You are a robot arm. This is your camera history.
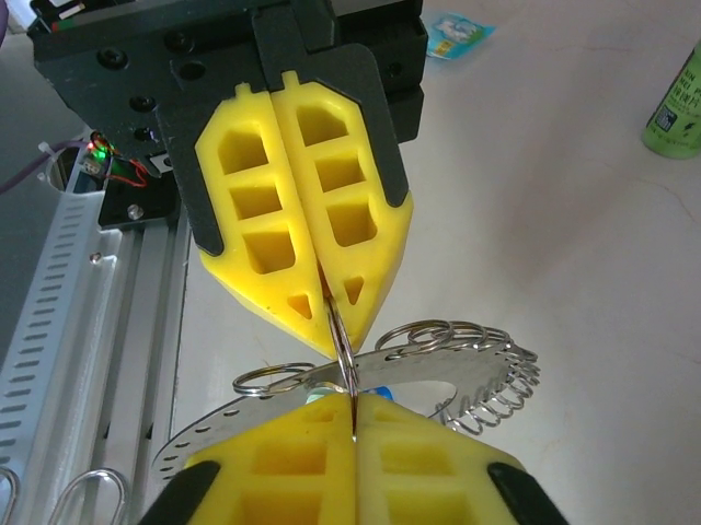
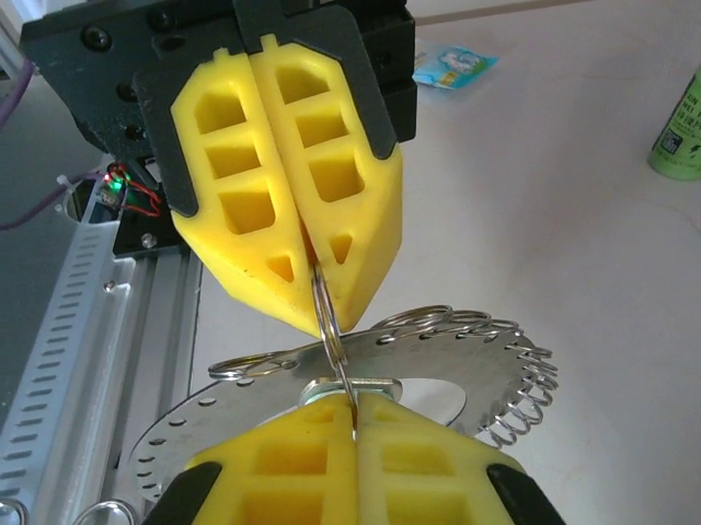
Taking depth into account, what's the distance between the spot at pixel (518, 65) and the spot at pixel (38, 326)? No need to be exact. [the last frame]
23 inches
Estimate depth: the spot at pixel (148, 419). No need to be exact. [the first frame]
11 inches
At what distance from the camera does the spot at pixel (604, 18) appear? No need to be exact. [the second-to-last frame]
20 inches
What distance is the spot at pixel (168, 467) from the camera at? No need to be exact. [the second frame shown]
5 inches
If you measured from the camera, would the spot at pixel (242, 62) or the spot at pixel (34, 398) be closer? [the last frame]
The spot at pixel (242, 62)
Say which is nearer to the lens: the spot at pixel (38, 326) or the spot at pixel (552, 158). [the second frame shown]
The spot at pixel (38, 326)
